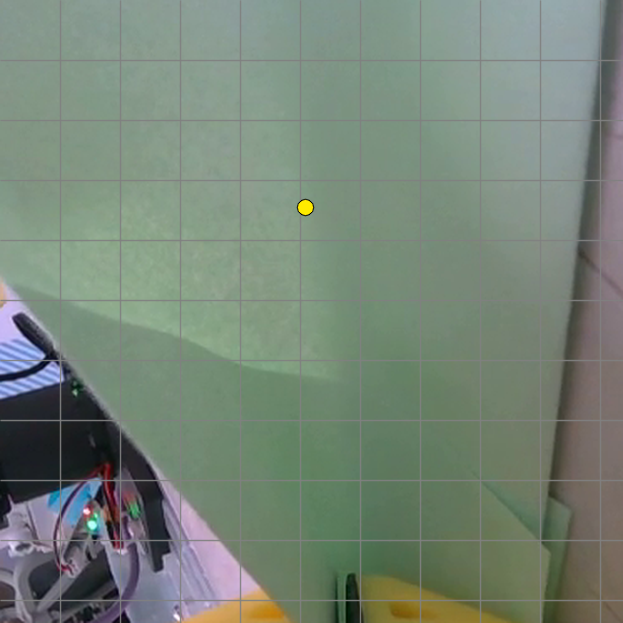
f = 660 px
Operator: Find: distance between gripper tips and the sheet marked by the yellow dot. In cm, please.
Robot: approximately 5.9 centimetres
